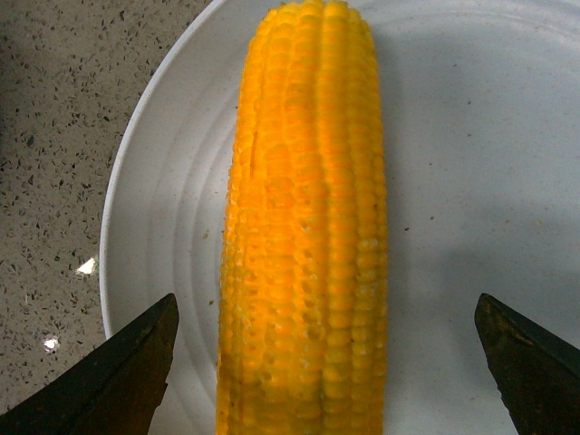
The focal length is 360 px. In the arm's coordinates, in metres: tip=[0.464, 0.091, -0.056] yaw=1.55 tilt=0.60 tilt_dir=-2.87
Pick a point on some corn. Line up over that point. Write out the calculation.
Corn: pixel (308, 208)
Spot straight below the gripper: (318, 302)
Offset right in the image ≈ 0.000 m
Offset up in the image ≈ 0.024 m
Image right, in the arm's axes = (cos(yaw), sin(yaw)) = (cos(1.55), sin(1.55)) = (0.021, 1.000)
Image up, in the arm's axes = (-sin(yaw), cos(yaw)) = (-1.000, 0.021)
Move = offset right × image right + offset up × image up = 0.000 × (0.021, 1.000) + 0.024 × (-1.000, 0.021) = (-0.024, 0.001) m
Target = tip + move = (0.464, 0.091) + (-0.024, 0.001) = (0.440, 0.092) m
Length of the move = √((-0.024)² + 0.001²) = 0.024 m
Lined up before moving (within 0.02 m)? 0.024 ≥ 0.02, so no
